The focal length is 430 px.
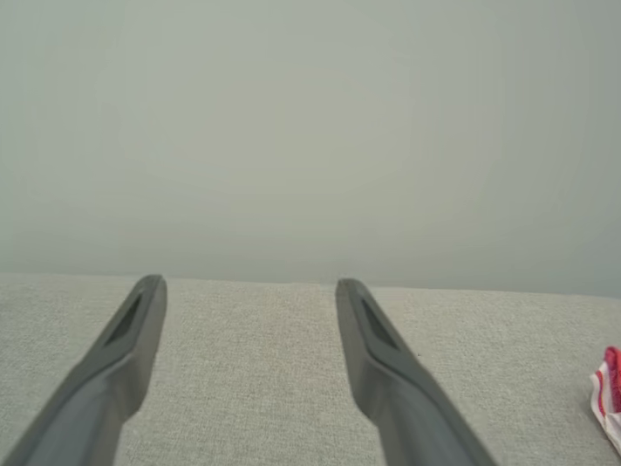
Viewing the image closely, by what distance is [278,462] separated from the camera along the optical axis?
0.829 feet

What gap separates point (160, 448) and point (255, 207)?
1.465 ft

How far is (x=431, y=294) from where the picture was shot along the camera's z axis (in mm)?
472

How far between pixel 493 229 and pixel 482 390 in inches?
14.76

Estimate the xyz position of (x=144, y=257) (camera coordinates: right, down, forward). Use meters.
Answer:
(-0.291, 0.044, 0.718)

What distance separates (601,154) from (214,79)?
510 millimetres

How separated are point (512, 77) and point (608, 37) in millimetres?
105

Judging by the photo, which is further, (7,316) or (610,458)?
(7,316)

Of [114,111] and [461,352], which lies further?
[114,111]

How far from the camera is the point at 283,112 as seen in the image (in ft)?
1.982

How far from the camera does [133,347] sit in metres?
0.080

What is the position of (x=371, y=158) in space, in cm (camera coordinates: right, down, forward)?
(8.2, -10.3, 62.4)

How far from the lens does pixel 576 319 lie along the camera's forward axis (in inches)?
17.06

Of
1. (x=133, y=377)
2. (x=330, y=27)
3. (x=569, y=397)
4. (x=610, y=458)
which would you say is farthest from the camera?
(x=330, y=27)

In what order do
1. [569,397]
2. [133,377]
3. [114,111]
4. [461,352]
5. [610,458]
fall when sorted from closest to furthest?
[133,377] → [610,458] → [569,397] → [461,352] → [114,111]

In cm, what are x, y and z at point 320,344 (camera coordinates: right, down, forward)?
(0.7, 9.3, 36.3)

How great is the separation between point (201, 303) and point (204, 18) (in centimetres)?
38.3

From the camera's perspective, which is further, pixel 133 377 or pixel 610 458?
pixel 610 458

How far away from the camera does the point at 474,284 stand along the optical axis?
692mm

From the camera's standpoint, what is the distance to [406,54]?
56.8 centimetres

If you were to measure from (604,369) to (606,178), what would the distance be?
0.392 meters

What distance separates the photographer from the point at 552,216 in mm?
645

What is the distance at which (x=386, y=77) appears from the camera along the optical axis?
0.580 m
